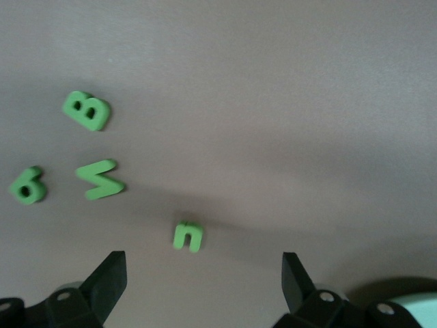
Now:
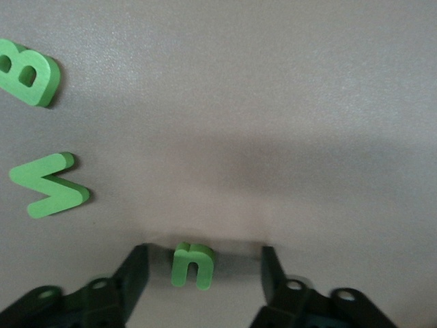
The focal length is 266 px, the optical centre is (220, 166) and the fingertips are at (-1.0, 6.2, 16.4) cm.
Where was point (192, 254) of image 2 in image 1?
[187, 228]
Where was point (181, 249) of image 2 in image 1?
[181, 224]
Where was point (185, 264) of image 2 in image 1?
[183, 234]
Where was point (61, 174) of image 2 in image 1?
[107, 173]
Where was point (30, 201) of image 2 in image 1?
[87, 189]
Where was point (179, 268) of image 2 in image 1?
[178, 237]
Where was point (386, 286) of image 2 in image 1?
[320, 260]
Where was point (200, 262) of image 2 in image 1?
[192, 234]
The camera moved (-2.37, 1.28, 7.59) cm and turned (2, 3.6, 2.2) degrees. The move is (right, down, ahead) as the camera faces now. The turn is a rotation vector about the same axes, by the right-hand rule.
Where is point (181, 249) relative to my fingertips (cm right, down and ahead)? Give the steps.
Match in image 1: (181, 224)
Lens distortion: small
Corrected for the turn = (181, 224) rotated by (-2, -3.6, -2.2) degrees = (166, 236)
Shift in x = 166 - 181 = -15 px
Pixels from centre = 166 - 220 = -54 px
Depth = (focal length * move right - pixels from centre * move ahead) / shift = (266 * (-2.37) - (-54) * 7.59) / (-15) = (-630.42 - (-409.86)) / (-15) = -220.56 / (-15) = 14.7 cm
Right of the camera = (x - centre x) * depth / focal length = (181 - 220) * 14.7 / 266 = -2.2 cm
Down from the camera = (y - centre y) * depth / focal length = (249 - 166) * 14.7 / 266 = 4.6 cm
From the fingertips = (right, down, depth) - fingertips = (-2.2, 4.6, 14.7) - (-1.0, 6.2, 16.4) = (-1.2, -1.6, -1.7) cm
Is that point where the fingertips would close? maybe
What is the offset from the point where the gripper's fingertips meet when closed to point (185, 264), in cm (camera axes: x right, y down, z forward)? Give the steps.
Match in image 1: (183, 234)
Lens distortion: small
Corrected for the turn = (183, 234) rotated by (-2, -3.6, -2.2) degrees = (168, 246)
Shift in y = 246 - 264 = -18 px
Pixels from centre = 246 - 166 = 80 px
Depth = (focal length * move down - pixels from centre * move ahead) / shift = (266 * 1.28 - 80 * 7.59) / (-18) = (340.48 - 607.2) / (-18) = -266.72 / (-18) = 14.8 cm
Right of the camera = (x - centre x) * depth / focal length = (185 - 220) * 14.8 / 266 = -1.9 cm
Down from the camera = (y - centre y) * depth / focal length = (264 - 166) * 14.8 / 266 = 5.5 cm
From the fingertips = (right, down, depth) - fingertips = (-1.9, 5.5, 14.8) - (-1.0, 6.2, 16.4) = (-0.9, -0.7, -1.6) cm
Is that point where the fingertips would close? yes
